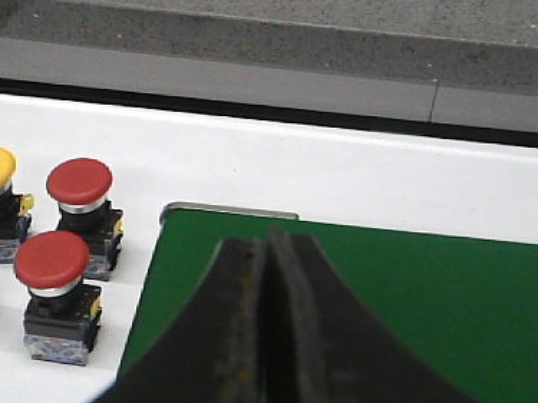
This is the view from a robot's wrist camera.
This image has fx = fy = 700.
A grasp on the red button at pixel (52,260) requires a jaw opening of about 0.036m.
The range from the camera to the red button at pixel (52,260) is 0.367m.
